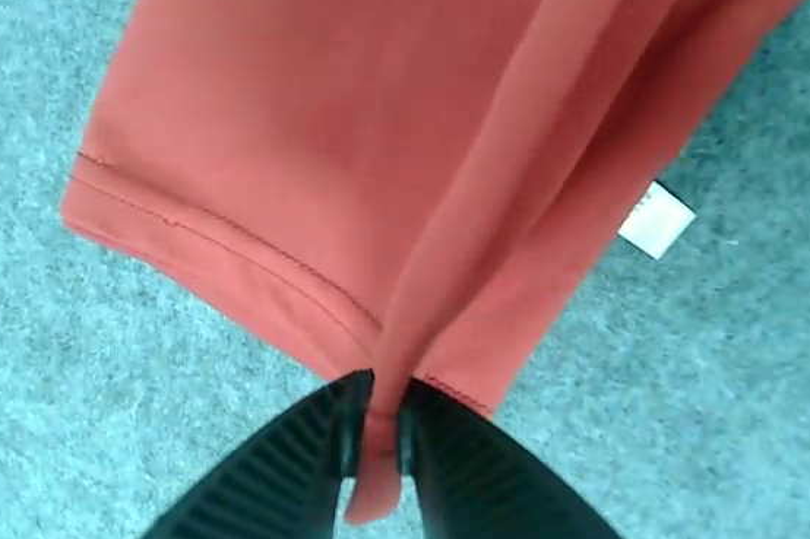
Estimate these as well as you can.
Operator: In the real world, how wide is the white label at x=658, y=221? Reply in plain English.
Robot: I'd estimate 0.5 inches.
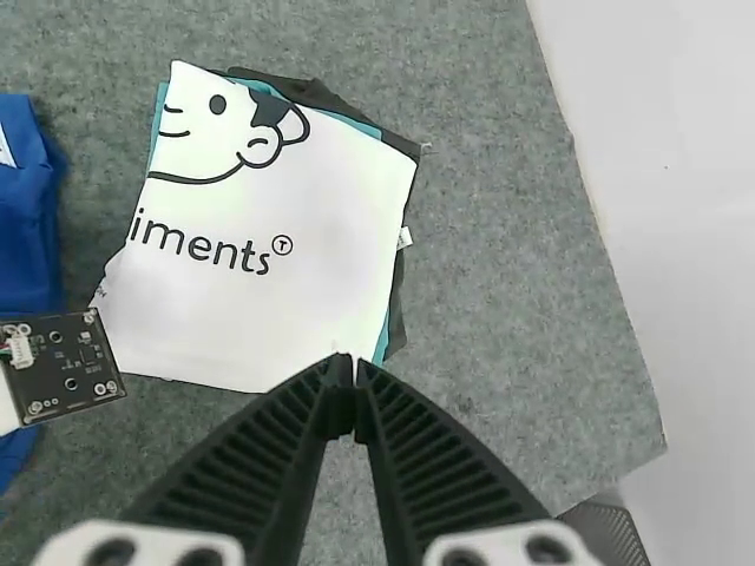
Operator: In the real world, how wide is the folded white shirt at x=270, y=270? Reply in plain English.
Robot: I'd estimate 5.5 inches.
